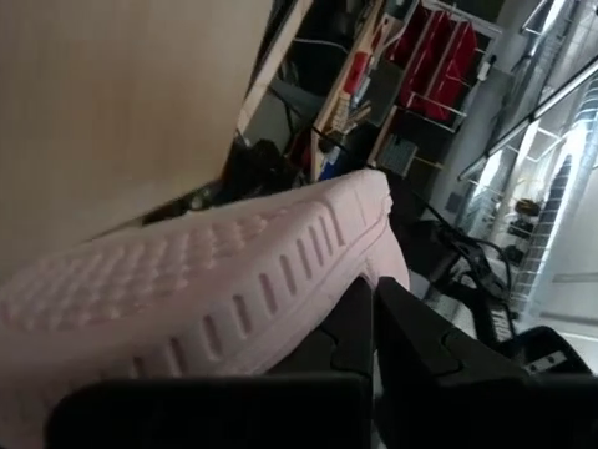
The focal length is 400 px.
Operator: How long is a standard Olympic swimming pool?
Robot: An Olympic swimming pool is 50 metres long.
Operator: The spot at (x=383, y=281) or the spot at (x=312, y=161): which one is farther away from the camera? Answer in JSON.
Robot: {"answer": "spot at (x=312, y=161)"}
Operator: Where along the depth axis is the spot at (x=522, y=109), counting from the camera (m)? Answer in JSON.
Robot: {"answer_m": 4.51}
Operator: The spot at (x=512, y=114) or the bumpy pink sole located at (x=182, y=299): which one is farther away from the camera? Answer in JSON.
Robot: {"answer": "spot at (x=512, y=114)"}
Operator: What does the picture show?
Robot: A gripper's wrist camera sees a pale pink, textured, sole-like object up close, with a cluttered workshop-like room behind it.
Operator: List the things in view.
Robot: Pale pink textured object, black gripper, pale wooden surface, red bins, cables, shiny ducts
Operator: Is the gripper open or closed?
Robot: Closed on an object, it seems
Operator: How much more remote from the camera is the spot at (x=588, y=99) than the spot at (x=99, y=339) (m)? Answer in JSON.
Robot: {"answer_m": 3.87}
